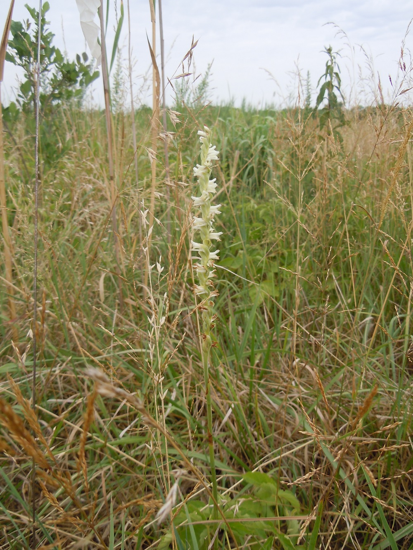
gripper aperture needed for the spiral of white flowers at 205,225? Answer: Around 2.3 centimeters, I'd say.
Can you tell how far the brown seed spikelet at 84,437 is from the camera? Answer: Close to 33.8 centimeters.
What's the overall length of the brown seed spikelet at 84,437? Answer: Maybe 6.0 centimeters.
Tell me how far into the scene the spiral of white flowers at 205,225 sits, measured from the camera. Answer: Close to 42.0 centimeters.
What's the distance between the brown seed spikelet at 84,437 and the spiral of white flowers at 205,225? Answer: Approximately 18.2 centimeters.
